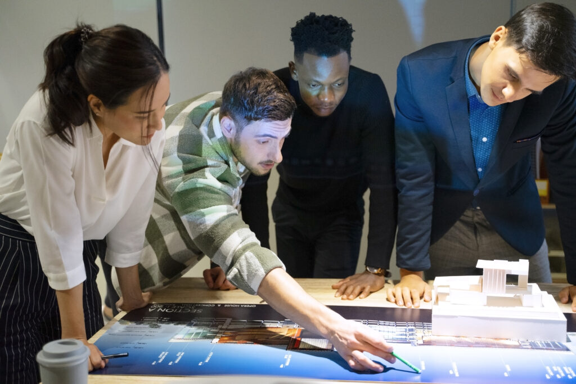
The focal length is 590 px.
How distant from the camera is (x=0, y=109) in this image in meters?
1.73

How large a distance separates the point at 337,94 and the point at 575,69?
57 centimetres

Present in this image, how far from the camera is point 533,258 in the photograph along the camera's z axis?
5.65 ft

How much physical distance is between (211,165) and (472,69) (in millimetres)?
714

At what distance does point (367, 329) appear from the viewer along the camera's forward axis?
1.21 metres

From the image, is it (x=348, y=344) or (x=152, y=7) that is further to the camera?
(x=152, y=7)

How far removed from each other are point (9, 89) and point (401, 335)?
1299 mm

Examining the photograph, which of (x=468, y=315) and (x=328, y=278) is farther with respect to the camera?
(x=328, y=278)

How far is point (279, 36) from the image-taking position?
1585 millimetres

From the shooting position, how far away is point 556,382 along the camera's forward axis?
1100 mm

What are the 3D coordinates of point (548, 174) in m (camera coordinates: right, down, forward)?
(0.73, -0.05, 1.65)

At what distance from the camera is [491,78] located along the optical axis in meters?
1.40

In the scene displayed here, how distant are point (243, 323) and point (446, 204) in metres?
0.68

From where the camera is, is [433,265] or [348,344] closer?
[348,344]

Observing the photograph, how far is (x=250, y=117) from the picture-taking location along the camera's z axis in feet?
4.66

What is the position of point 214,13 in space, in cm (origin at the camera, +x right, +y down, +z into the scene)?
(-20, -49, 162)

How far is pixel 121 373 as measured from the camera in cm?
118

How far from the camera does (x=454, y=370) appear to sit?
3.78 feet

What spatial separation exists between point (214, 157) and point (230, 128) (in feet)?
0.27

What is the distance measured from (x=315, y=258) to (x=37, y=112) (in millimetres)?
930

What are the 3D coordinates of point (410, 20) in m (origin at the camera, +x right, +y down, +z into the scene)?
(0.33, -0.46, 1.59)
